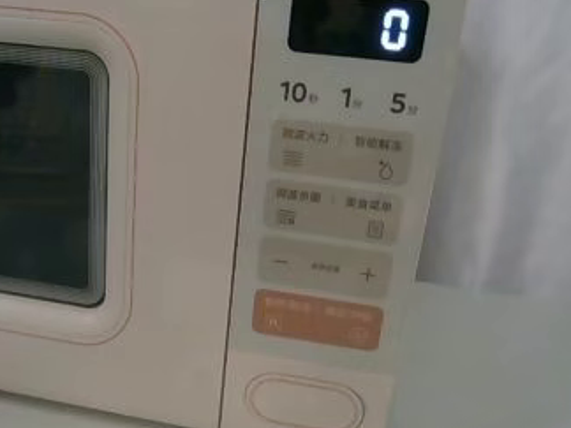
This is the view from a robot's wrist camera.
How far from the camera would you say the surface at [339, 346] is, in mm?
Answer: 318 mm
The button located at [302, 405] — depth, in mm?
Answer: 331 mm
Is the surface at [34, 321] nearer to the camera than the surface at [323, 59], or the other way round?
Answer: The surface at [323, 59]
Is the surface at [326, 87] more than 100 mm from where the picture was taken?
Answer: Yes
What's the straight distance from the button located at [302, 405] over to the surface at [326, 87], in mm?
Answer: 150 mm
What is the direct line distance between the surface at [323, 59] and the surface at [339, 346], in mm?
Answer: 127 mm
